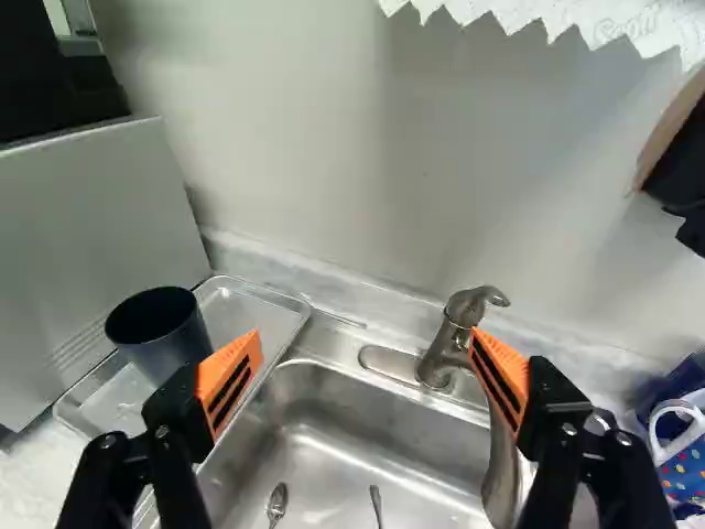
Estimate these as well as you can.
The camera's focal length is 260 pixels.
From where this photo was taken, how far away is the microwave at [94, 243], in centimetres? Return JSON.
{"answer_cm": 33.8}
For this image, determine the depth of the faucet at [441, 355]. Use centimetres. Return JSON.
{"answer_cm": 37.5}
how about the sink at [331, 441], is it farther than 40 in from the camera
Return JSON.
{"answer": false}
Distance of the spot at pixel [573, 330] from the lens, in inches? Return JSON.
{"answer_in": 17.5}
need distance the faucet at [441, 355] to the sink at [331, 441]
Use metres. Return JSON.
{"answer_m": 0.330}
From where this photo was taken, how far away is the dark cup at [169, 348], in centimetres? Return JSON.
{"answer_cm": 28.9}
